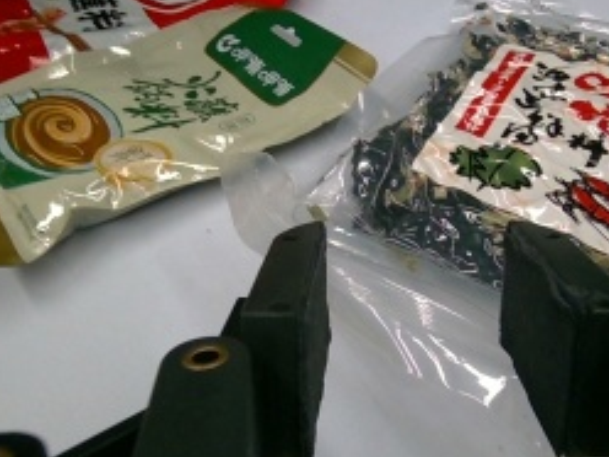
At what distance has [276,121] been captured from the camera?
0.823 feet

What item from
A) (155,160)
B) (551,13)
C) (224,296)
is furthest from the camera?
(551,13)

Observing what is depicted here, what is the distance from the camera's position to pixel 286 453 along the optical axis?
0.076m

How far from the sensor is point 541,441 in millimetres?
153

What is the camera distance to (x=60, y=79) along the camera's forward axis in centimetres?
27.4

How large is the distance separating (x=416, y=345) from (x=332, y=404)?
34 millimetres

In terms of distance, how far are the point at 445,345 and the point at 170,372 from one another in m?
0.128

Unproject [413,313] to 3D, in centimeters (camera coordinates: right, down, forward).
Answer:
(3.9, 3.0, 18.6)

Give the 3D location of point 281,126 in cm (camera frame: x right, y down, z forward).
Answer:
(-1.0, -4.7, 24.8)

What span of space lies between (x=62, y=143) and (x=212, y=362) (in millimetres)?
193

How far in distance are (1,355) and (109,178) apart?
74 mm

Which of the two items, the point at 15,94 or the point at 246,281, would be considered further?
the point at 15,94

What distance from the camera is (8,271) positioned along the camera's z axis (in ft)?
0.698

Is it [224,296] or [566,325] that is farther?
[224,296]

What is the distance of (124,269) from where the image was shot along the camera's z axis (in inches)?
8.24

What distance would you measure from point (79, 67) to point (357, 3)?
16.6cm

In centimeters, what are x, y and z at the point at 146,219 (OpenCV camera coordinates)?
(-6.3, -0.3, 22.5)

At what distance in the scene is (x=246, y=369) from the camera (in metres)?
0.067

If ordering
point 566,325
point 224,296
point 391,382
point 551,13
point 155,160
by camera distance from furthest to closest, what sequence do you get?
point 551,13
point 155,160
point 224,296
point 391,382
point 566,325

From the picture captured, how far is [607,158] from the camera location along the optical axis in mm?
206

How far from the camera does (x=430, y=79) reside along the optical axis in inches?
9.95

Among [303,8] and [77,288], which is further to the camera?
[303,8]
